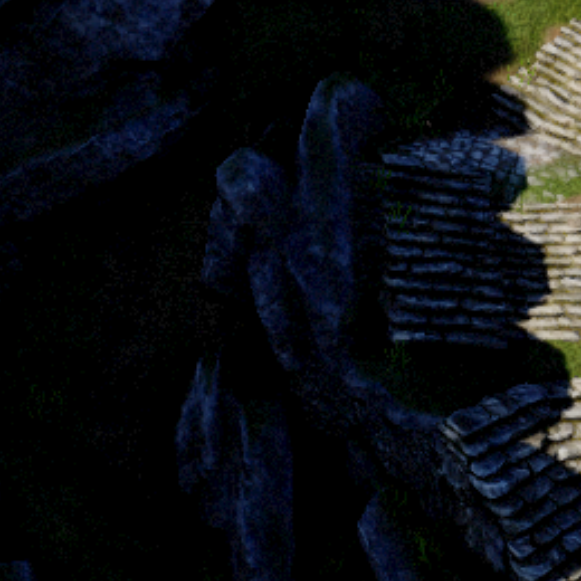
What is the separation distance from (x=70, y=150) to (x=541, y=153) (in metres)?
9.52

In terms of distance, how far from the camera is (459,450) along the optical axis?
10.8m

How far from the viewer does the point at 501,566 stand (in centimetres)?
1040

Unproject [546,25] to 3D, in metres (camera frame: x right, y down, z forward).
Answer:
(6.51, -6.62, 17.49)

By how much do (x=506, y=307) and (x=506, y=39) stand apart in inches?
311

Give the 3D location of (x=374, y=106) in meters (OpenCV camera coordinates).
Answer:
(1.95, -3.99, 15.70)

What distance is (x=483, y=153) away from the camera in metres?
14.9

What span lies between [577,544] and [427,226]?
6.34 meters

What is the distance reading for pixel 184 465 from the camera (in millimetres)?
14060

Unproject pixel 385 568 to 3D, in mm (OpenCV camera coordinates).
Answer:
(1620, 4588, 11427)

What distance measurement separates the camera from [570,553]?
10419 mm

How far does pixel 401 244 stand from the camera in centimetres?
1332

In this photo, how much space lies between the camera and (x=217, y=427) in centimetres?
1371

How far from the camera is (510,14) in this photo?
1752 cm

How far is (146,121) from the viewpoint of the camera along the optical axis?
14.6 metres
